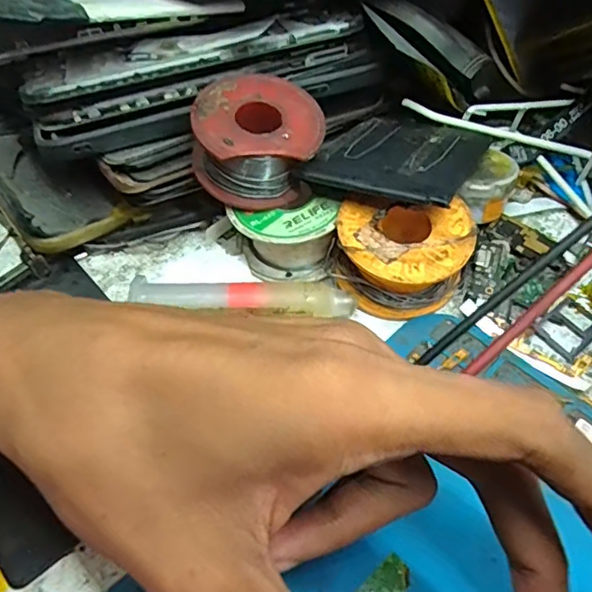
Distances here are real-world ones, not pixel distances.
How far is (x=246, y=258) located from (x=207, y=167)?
0.044 metres

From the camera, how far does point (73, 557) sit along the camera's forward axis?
17.8 centimetres

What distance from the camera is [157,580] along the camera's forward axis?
0.372ft

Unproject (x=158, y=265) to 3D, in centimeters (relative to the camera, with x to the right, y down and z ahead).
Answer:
(-6.3, -1.4, 25.5)

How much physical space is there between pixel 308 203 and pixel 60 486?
0.491ft

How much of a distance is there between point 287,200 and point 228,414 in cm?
14.0

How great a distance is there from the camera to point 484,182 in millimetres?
236

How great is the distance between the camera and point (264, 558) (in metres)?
0.120

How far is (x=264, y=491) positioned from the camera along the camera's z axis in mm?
115

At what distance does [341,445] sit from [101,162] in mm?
180

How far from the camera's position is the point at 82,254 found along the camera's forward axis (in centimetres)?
25.4

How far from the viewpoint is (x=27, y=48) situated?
25.5 centimetres

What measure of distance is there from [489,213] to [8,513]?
0.219 metres

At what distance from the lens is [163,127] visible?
0.772ft

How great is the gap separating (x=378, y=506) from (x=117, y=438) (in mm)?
70

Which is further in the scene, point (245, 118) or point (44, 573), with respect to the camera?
point (245, 118)

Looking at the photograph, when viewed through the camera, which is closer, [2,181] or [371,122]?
[2,181]

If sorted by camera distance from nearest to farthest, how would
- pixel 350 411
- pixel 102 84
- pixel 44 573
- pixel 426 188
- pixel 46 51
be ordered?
pixel 350 411 < pixel 44 573 < pixel 426 188 < pixel 102 84 < pixel 46 51

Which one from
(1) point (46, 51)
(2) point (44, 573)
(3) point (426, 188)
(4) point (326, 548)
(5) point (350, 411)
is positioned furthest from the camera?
(1) point (46, 51)

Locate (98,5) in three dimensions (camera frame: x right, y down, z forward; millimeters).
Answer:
(-78, -115, 222)

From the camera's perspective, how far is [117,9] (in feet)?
0.743

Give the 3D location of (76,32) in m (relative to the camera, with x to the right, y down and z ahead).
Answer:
(-0.102, -0.122, 0.258)

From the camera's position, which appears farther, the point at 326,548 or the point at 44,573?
the point at 44,573
